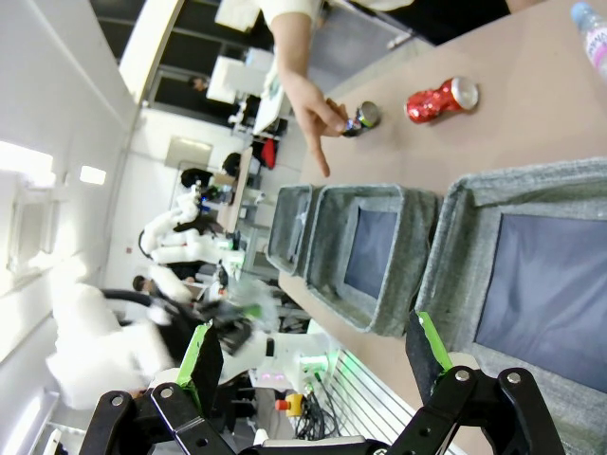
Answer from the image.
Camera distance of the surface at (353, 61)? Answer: Roughly 3.225 metres.
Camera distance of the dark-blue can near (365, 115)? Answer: Roughly 0.696 metres.
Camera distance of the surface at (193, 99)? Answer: Roughly 5.658 metres.
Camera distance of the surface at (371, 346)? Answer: Roughly 0.586 metres.
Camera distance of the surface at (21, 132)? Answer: Roughly 1.855 metres.
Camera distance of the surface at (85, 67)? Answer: Roughly 2.584 metres.
